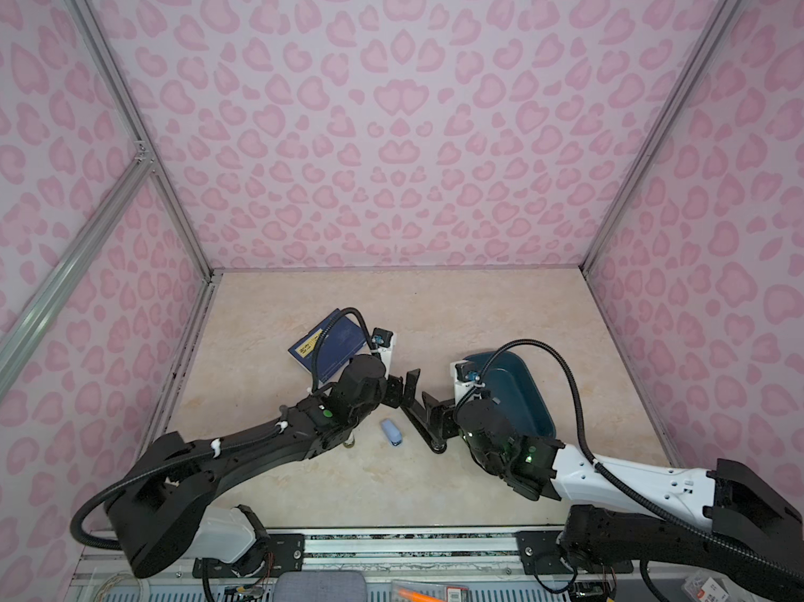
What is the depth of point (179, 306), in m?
1.15
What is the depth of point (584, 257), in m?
1.23
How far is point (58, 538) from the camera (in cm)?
70.7
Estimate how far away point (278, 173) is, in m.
1.03
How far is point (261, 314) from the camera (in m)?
1.13
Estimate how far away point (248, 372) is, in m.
1.01
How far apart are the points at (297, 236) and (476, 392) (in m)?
0.73
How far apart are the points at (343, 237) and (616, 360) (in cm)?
80.8
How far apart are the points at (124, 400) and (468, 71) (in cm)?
104.3
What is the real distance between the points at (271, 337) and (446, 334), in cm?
47.6
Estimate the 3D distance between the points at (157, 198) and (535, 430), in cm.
107.8
